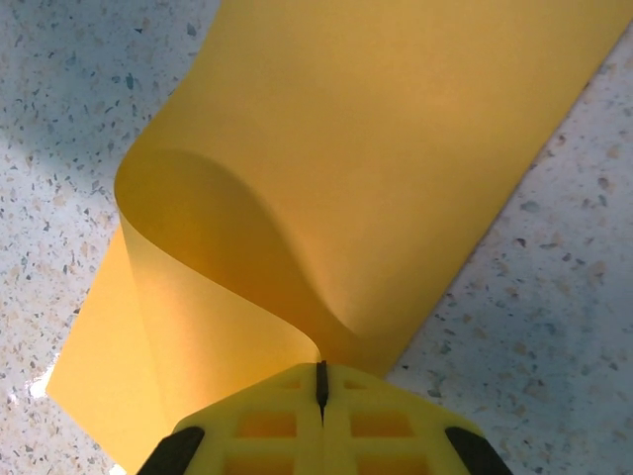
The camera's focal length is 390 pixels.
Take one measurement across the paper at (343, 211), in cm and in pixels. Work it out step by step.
Physical size ≈ 9.6 cm
Endpoints: (173, 94), (448, 283)
Apparent size = √((448 − 173)² + (283 − 94)²) = 334 px
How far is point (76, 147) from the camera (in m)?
0.132
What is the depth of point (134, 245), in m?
0.124
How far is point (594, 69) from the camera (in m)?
0.082
